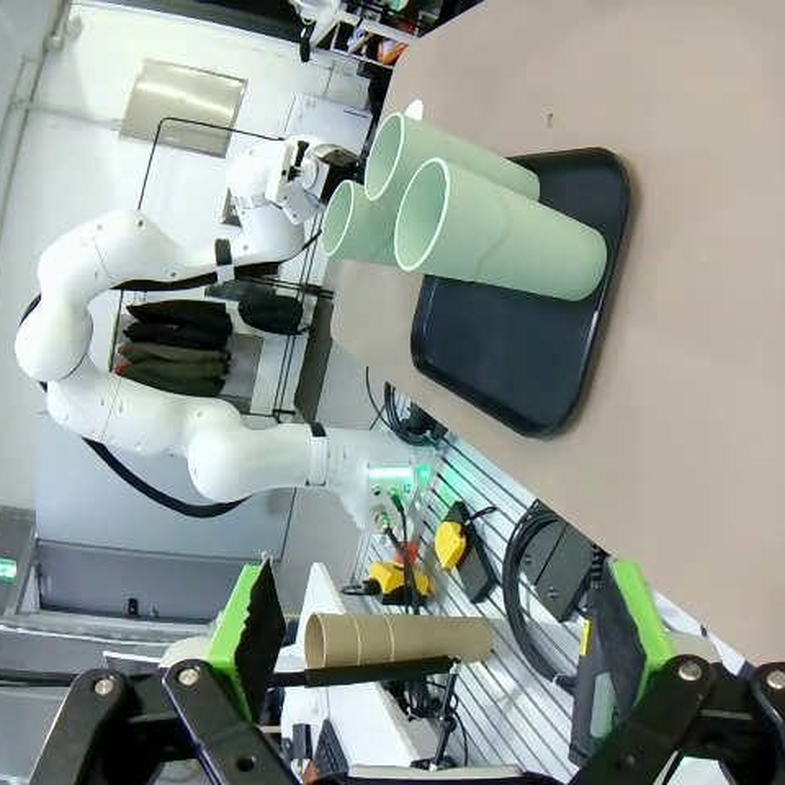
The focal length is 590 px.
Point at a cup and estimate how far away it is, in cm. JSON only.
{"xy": [466, 228], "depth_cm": 39.7}
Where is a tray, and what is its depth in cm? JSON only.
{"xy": [507, 350], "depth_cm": 58.1}
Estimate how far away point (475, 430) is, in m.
0.620
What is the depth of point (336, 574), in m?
3.571
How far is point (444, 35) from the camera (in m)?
0.835
